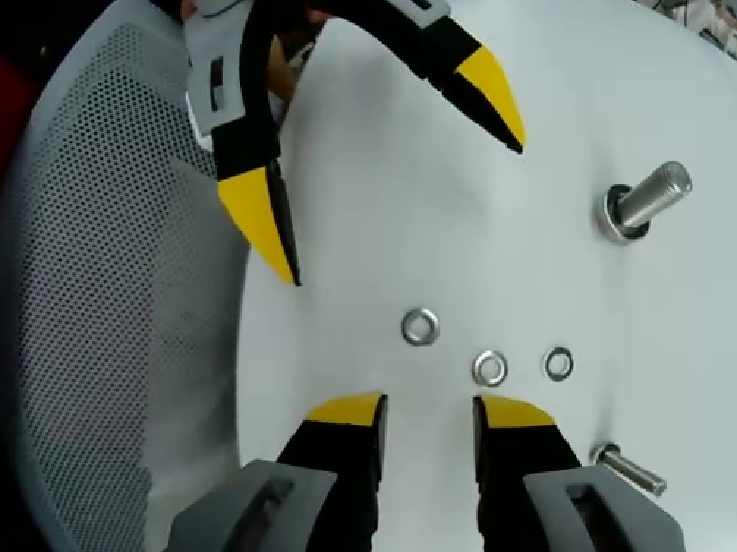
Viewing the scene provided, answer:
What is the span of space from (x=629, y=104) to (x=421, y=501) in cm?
32.0

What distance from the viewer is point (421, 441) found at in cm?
14.6

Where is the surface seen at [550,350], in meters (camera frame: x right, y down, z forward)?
(0.094, 0.041, 0.141)

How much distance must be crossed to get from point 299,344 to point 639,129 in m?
0.285

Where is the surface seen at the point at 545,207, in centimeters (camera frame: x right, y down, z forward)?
(10.1, -4.0, 15.5)

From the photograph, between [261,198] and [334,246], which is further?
[334,246]

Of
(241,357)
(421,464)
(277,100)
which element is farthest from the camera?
(277,100)

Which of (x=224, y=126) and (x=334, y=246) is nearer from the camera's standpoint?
(x=224, y=126)

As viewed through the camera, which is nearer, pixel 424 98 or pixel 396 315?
pixel 396 315

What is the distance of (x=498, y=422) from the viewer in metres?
0.078

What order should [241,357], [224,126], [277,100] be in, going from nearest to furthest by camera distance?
[224,126], [241,357], [277,100]

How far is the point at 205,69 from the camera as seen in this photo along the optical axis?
9.1cm

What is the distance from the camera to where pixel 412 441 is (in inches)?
5.79

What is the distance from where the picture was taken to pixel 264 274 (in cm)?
17.9

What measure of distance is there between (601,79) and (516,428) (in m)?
0.266

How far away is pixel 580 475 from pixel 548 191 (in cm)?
15.8

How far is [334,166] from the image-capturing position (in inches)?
7.23

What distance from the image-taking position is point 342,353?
0.533 feet

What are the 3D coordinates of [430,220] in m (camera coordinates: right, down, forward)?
(0.033, -0.031, 0.166)

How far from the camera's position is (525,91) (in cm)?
17.0

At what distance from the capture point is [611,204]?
0.132 meters

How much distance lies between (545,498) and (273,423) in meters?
0.156

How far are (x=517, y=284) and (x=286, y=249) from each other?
0.116 meters
